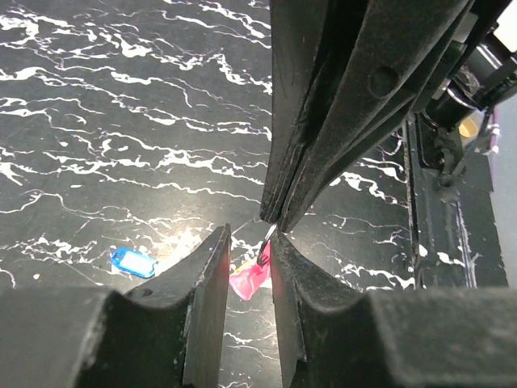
Grasp planning: width of the blue-headed key? In inches, please. Just the number.
Answer: 0.9
Tell me the distance between the camera and the blue-headed key. In inches, please. Just the number.
Answer: 13.0
How long is the blue-headed key? In inches, please. Just the number.
Answer: 2.0
